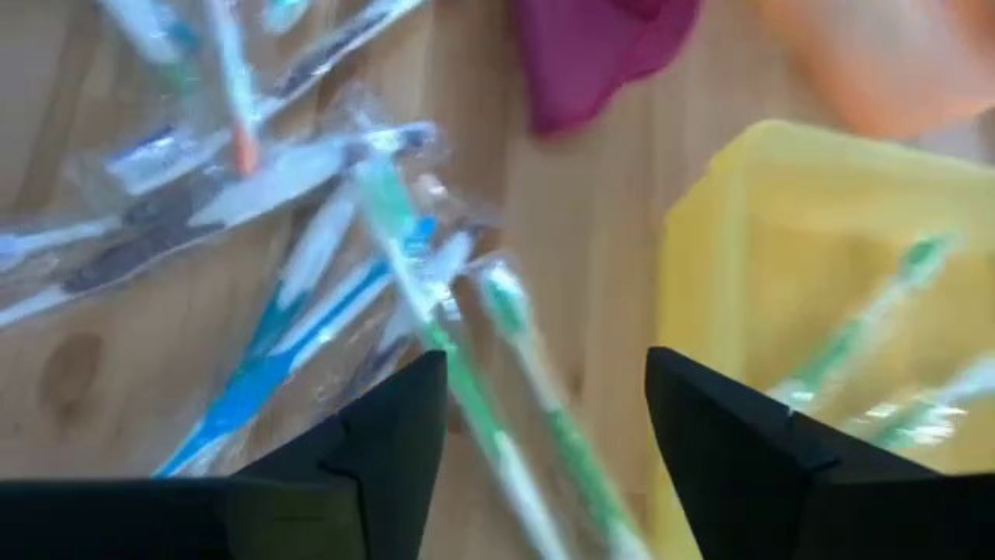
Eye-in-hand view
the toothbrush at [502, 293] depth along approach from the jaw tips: 94 mm
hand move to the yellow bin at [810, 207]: Right: 135 mm / up: 4 mm / forward: 141 mm
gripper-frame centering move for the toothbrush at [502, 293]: Left: 12 mm / down: 21 mm
